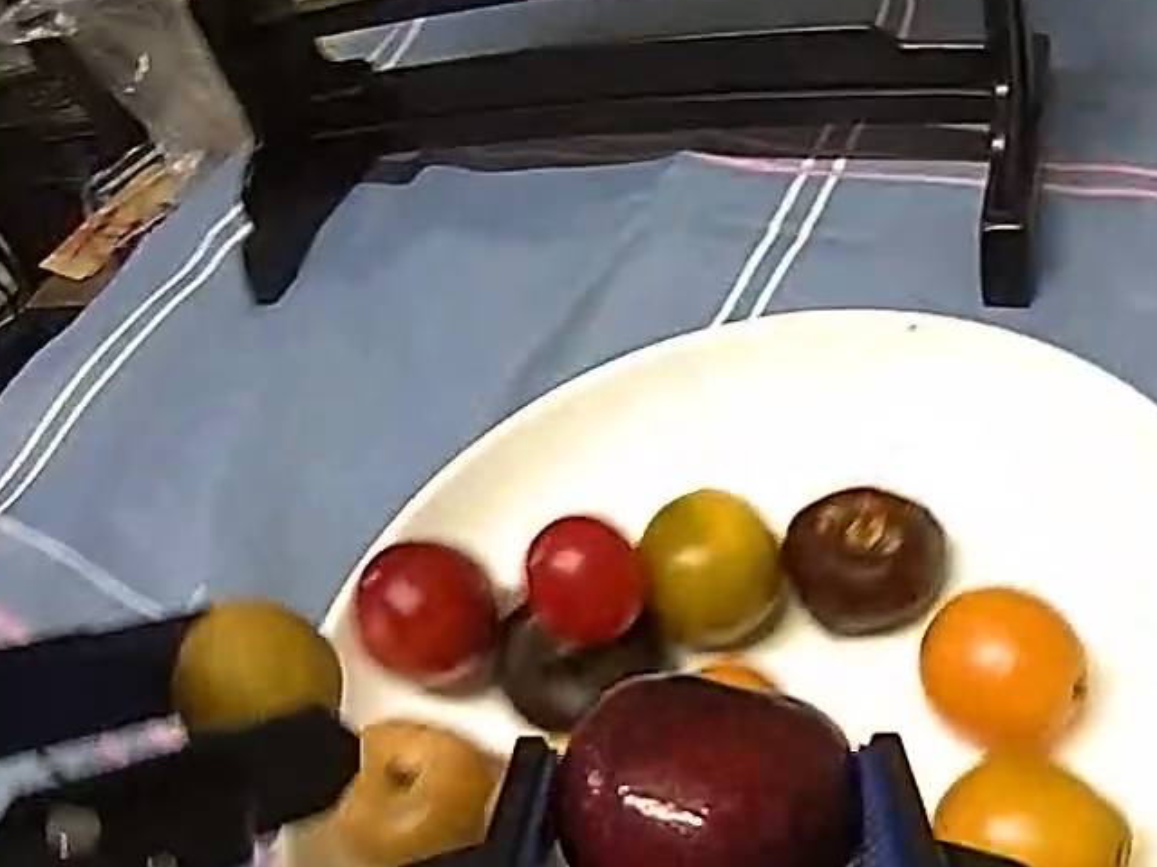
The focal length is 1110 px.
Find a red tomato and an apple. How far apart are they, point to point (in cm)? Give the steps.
Red tomato: pixel (584, 575), depth ≈ 26.5 cm
Apple: pixel (705, 811), depth ≈ 10.8 cm
Difference across the image ≈ 3.3 cm
Depth difference = 26.5 - 10.8 = 15.7 cm
Total distance = √(difference across the image² + depth difference²) = √(3.3² + 15.7²) = 16.0 cm
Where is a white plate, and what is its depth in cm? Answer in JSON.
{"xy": [1067, 486], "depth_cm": 28.7}
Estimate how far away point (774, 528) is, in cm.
31.7
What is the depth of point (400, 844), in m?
0.251
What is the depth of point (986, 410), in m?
0.305
